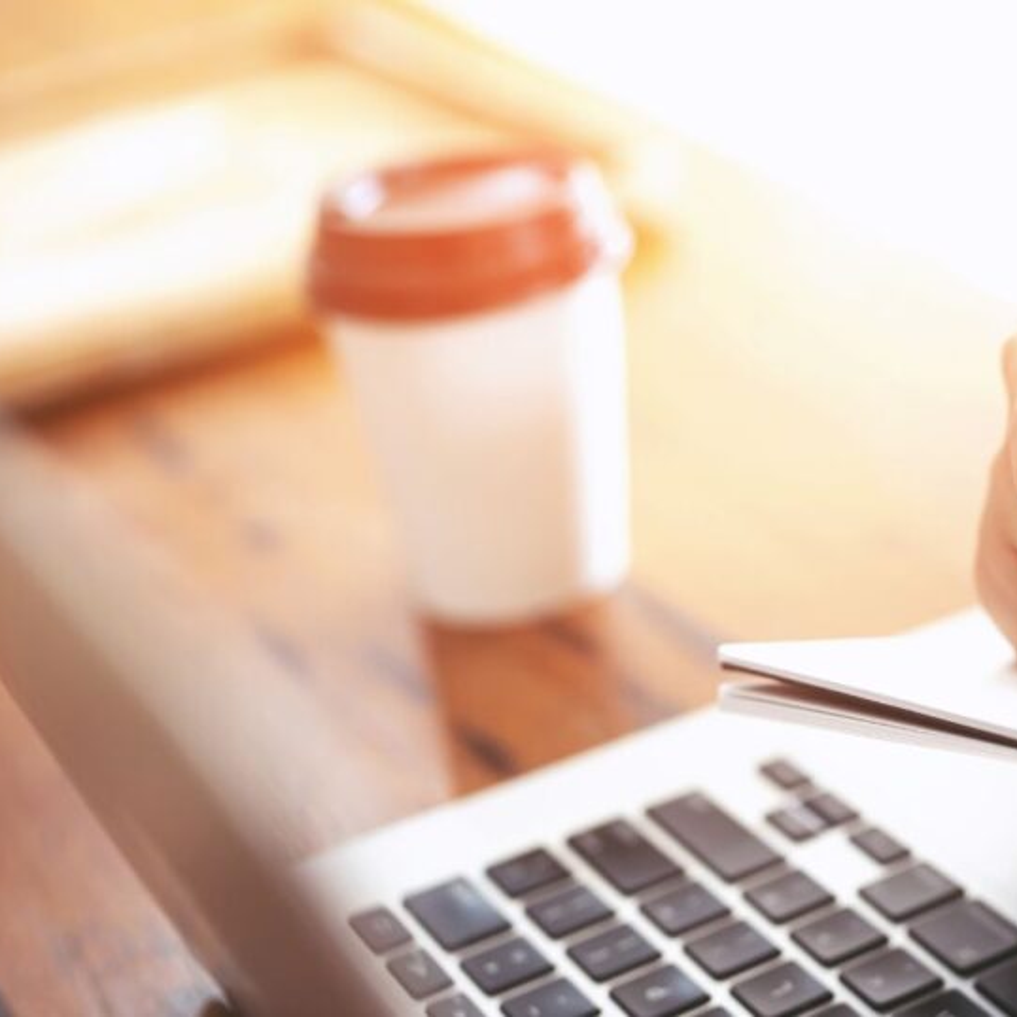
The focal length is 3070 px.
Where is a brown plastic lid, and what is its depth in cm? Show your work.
Location: (460, 233)
Opposite edges: (309, 259), (615, 210)
Size in pixels = sqrt((615 - 309)**2 + (259 - 210)**2) = 310 px
Physical size ~ 7.9 cm
Depth = focal length * physical size / size in pixels = 3070 * 7.9 / 310 = 78.2 cm
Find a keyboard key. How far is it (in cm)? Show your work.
Location: (713, 838)
Opposite edges: (660, 804), (768, 866)
Size in pixels = sqrt((768 - 660)**2 + (866 - 804)**2) = 125 px
Physical size ~ 2.7 cm
Depth = focal length * physical size / size in pixels = 3070 * 2.7 / 125 = 66.3 cm
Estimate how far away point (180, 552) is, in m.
0.87
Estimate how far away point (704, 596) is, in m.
0.82
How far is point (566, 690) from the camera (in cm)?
77.5
